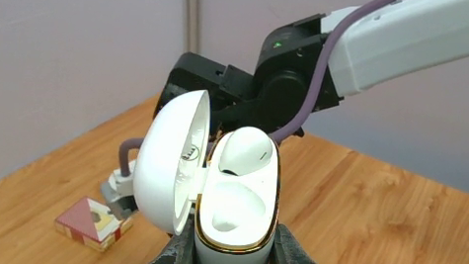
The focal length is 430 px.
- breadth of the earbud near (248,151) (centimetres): 1.4
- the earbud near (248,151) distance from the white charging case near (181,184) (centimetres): 2.6
